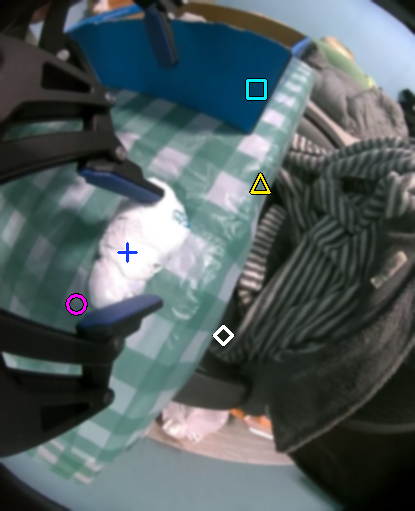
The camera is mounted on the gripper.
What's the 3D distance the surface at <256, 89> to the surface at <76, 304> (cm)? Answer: 24.1
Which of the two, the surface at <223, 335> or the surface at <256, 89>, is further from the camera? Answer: surface at <223, 335>
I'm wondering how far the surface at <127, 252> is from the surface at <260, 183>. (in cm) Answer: 13.5
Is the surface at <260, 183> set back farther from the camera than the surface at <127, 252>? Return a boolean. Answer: true
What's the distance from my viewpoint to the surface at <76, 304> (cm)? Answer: 13.0
